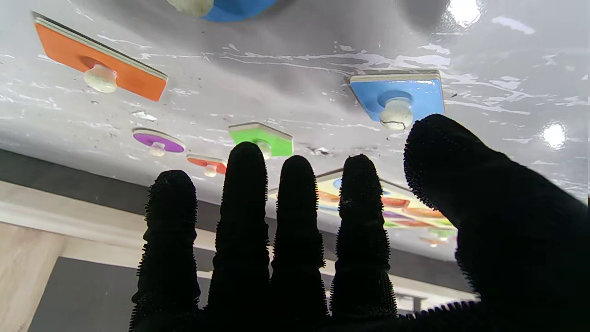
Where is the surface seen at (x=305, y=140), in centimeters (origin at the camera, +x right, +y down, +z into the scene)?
(1.0, -2.0, 17.5)

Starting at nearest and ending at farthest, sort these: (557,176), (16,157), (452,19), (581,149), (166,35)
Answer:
(452,19) → (166,35) → (581,149) → (557,176) → (16,157)

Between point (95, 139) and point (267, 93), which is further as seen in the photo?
point (95, 139)

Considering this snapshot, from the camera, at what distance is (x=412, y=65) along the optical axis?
3.76 inches

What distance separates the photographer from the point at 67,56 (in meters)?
0.12

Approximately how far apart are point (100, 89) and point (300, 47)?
0.10 meters

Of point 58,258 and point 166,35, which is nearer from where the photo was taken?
point 166,35

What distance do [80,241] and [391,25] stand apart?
58.2cm

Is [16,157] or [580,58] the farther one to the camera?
[16,157]

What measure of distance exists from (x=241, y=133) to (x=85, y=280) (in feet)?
1.60

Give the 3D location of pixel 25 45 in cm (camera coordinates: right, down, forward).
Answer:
(-13.7, -6.4, 12.7)

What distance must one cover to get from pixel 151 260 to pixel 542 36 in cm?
14.9

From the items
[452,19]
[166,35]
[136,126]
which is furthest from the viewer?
[136,126]

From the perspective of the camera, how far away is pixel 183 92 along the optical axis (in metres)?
0.14

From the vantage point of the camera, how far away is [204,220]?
568mm

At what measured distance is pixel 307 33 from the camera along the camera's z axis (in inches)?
3.56

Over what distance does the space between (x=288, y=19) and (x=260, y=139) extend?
0.10 m

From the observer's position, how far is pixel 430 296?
93.1cm

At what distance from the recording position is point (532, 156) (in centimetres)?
14.2

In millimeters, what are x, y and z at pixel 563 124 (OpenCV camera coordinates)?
(122, -20, 110)

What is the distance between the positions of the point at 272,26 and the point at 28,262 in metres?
0.58

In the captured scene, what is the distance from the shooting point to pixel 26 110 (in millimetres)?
218

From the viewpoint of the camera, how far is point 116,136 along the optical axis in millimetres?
242
